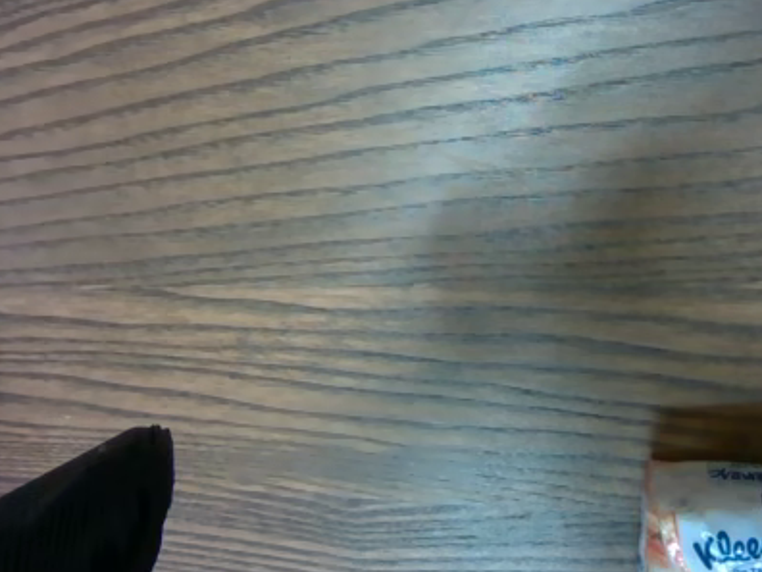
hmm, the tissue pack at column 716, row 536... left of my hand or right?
Should be right.
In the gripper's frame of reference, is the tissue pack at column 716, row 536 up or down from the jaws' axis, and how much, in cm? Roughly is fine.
Move 6 cm down.
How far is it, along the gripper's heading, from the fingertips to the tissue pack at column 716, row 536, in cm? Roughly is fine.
Looks like 4 cm.
